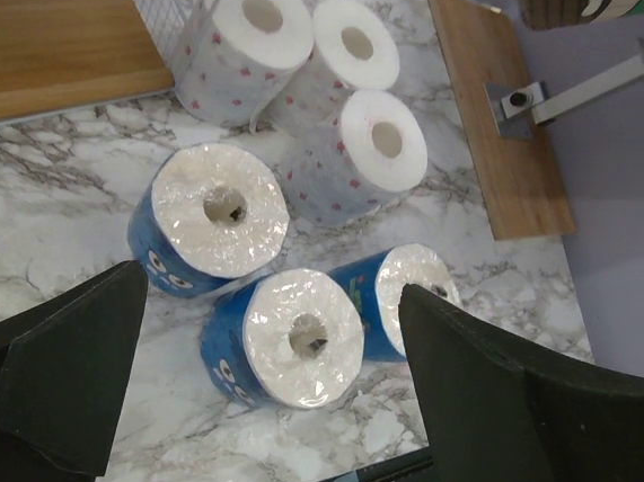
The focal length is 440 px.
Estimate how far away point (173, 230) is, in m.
0.314
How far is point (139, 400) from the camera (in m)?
0.368
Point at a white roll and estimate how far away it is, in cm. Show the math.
Location: (256, 43)
Edge pixels: (189, 20), (294, 71)
Size in the image = √((294 - 189)² + (71 - 20)²) = 117 px
Physical size ≈ 10.4 cm
Depth = focal length × physical size / size in the image = 440 × 10.4 / 117 = 39.1 cm
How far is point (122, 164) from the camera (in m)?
0.412
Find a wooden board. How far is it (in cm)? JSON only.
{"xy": [522, 187], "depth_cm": 72.6}
